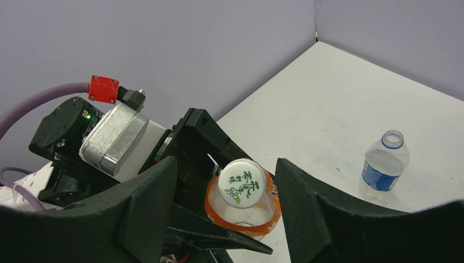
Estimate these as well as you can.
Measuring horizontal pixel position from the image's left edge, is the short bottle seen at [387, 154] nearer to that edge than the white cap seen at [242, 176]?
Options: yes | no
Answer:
no
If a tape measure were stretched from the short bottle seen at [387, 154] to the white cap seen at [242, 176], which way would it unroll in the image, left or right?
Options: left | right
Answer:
left
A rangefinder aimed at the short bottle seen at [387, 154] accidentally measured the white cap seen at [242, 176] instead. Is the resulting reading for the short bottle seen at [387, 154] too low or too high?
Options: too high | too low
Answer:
too low
